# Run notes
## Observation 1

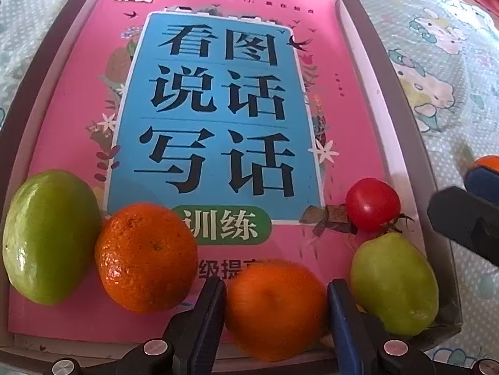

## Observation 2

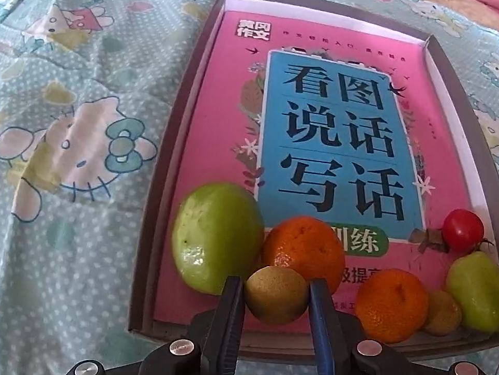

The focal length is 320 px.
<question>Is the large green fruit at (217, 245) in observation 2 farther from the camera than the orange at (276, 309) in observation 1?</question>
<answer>yes</answer>
